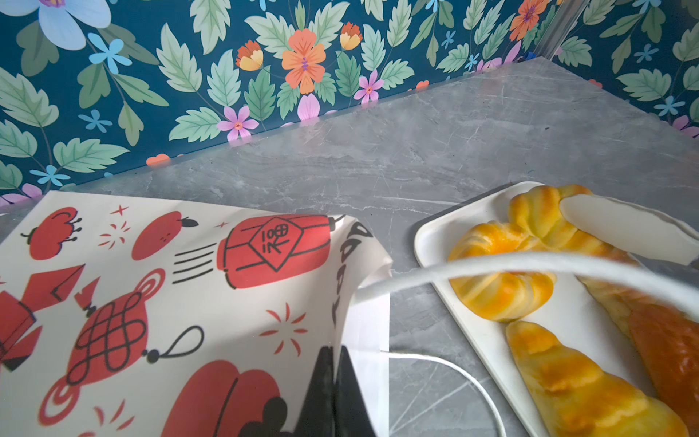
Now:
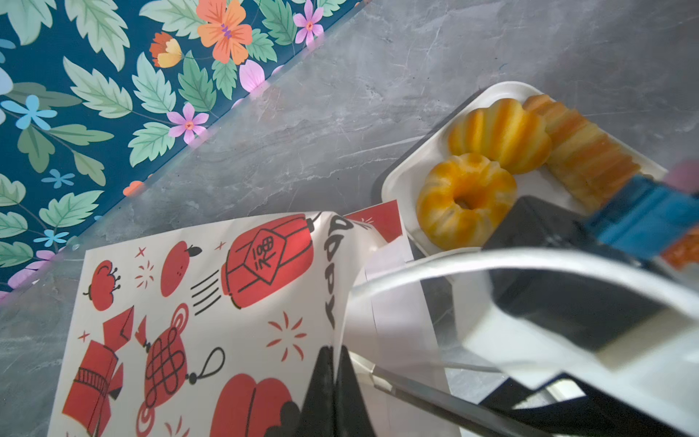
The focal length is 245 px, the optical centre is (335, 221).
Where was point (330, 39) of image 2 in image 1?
[383, 105]
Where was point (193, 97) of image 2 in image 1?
[254, 103]
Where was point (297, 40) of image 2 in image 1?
[355, 97]
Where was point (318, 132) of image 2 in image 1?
[359, 169]
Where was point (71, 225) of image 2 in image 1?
[77, 172]
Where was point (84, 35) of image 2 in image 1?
[192, 15]
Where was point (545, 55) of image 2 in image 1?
[567, 174]
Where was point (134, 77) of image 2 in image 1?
[214, 65]
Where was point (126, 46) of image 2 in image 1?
[220, 38]
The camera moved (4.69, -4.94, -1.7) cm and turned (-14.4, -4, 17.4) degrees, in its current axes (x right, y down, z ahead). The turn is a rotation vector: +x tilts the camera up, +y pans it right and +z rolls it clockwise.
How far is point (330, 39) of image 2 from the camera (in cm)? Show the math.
Match in image 1: (383, 105)
Lens distortion: small, but non-square pixels can throw off triangulation
Estimated depth ≈ 39.1 cm
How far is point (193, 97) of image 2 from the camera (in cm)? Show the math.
Match in image 1: (254, 103)
Lens distortion: small, but non-square pixels can throw off triangulation
Estimated depth ≈ 36.2 cm
